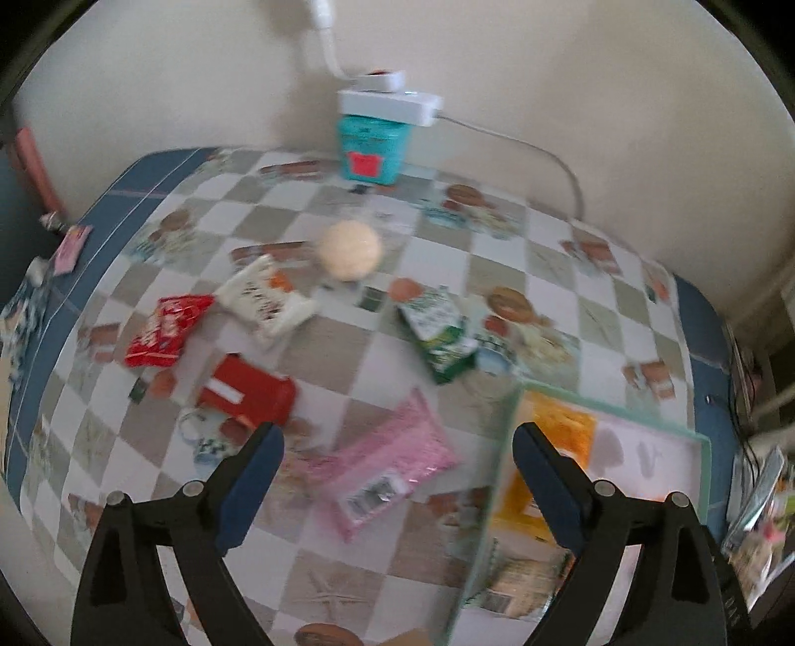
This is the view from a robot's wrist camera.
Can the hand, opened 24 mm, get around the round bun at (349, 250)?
no

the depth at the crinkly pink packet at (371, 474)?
approx. 174 mm

